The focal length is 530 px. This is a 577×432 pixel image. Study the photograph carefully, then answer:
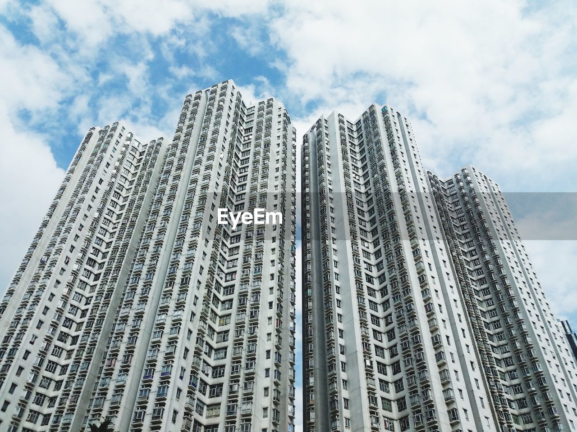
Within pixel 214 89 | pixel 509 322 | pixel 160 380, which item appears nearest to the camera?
pixel 160 380

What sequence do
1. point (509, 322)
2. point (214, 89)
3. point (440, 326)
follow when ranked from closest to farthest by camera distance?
1. point (440, 326)
2. point (509, 322)
3. point (214, 89)

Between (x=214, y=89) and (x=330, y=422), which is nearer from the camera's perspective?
(x=330, y=422)

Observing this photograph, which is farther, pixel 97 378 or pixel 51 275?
pixel 51 275

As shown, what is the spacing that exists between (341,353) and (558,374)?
25740 millimetres

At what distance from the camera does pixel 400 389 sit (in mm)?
50094

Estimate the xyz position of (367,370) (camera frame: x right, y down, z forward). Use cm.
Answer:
(741, 1459, 5016)

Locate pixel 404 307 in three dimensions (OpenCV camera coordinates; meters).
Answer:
(12.01, 9.53, 55.31)

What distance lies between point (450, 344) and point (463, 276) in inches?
566

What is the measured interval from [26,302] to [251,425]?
2808 centimetres

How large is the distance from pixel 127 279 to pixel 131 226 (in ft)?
30.4

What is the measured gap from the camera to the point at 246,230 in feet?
203

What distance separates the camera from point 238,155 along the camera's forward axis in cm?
7312

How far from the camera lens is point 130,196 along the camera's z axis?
73.3m

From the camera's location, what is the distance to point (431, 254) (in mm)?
60938

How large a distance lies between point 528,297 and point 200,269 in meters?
42.8

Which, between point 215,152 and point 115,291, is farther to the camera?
point 215,152

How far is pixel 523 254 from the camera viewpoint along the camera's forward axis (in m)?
76.9

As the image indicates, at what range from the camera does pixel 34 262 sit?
2394 inches

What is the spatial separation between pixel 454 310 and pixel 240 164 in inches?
1337

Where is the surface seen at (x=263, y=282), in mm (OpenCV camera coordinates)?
(-2620, 6963, 55750)

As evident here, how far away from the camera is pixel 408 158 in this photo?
74625 millimetres

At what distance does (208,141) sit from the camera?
68.5 metres
